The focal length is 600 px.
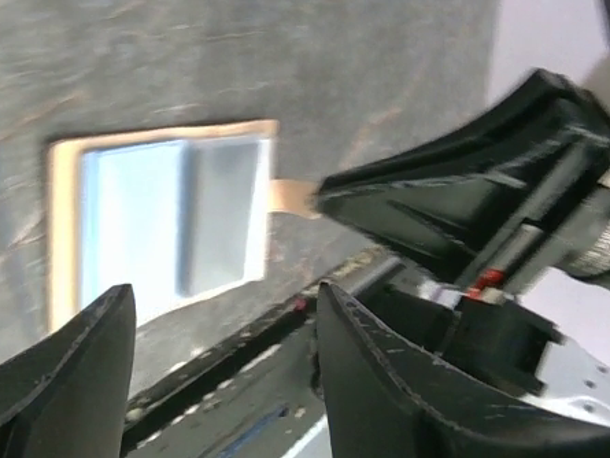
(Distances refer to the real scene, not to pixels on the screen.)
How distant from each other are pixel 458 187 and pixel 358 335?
19.6 cm

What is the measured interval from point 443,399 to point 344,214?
0.23m

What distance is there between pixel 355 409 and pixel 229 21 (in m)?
0.27

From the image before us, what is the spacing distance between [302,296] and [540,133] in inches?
9.64

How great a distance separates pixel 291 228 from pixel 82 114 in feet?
0.66

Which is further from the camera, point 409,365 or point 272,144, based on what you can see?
point 272,144

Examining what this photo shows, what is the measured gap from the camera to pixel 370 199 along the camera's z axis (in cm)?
29.8

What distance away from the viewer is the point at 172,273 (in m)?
0.32

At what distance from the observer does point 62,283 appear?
0.27 m

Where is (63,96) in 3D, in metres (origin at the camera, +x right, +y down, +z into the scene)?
(-0.104, -0.057, 0.244)

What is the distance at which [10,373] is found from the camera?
84 millimetres

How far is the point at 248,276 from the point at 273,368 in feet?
0.35

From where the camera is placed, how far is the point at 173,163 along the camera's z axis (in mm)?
298

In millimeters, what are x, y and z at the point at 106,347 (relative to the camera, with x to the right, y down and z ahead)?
(-37, 22, 106)

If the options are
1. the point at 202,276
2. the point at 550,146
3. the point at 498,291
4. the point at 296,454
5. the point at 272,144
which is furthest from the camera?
the point at 296,454

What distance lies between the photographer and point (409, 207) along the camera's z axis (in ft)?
0.98

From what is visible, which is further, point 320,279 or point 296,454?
point 296,454

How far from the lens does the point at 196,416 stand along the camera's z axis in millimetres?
385

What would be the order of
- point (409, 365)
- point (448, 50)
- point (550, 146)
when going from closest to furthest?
point (409, 365) < point (550, 146) < point (448, 50)

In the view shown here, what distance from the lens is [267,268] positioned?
1.364 ft

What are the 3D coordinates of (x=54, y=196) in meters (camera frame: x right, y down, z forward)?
(-0.110, -0.014, 0.249)

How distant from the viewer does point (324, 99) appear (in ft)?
1.38

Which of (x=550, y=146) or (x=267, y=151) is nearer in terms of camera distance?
(x=550, y=146)
